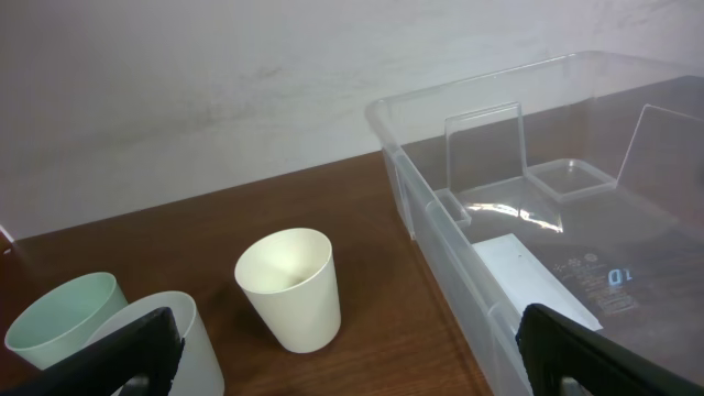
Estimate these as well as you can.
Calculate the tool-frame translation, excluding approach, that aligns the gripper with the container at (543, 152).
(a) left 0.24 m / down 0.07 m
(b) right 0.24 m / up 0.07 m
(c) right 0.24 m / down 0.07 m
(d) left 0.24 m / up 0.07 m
c
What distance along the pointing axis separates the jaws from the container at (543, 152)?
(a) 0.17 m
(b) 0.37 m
b
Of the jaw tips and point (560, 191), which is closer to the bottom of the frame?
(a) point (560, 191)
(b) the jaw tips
b
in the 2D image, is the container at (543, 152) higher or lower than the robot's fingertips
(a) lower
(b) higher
b
